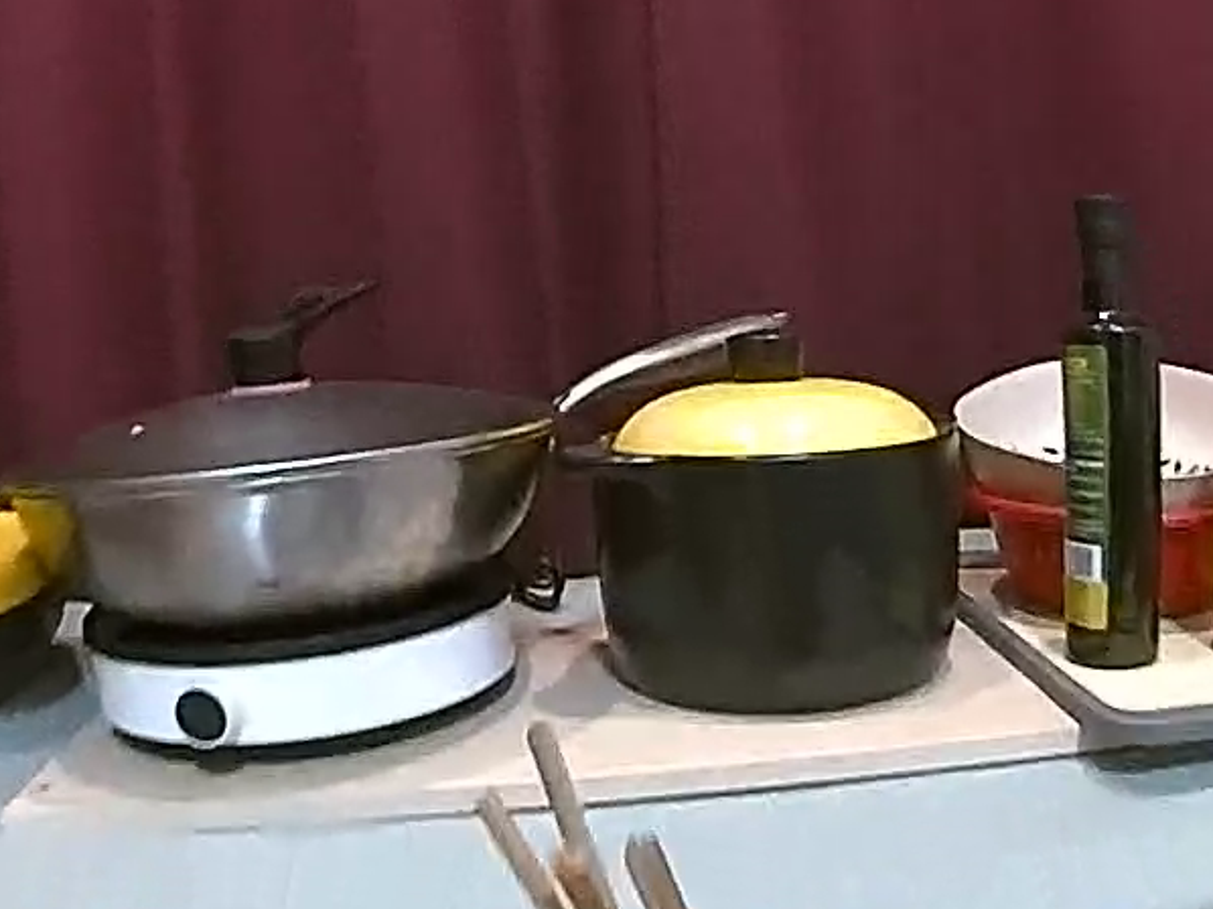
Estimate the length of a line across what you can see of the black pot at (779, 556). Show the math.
Actual span ≈ 21.1 cm
Opposite edges: (599, 562), (954, 476)
Apparent span = √((954 − 599)² + (562 − 476)²) = 365 px
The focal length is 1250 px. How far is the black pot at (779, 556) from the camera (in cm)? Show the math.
Depth = focal length × actual span / apparent span = 1250 × 21.1 / 365 = 72.3 cm
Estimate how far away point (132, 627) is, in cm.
65.9
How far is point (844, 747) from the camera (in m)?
0.646
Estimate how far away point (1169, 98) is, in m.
0.935
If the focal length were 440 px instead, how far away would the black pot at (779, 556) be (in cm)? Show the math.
Depth = focal length × actual span / apparent span = 440 × 21.1 / 365 = 25.4 cm
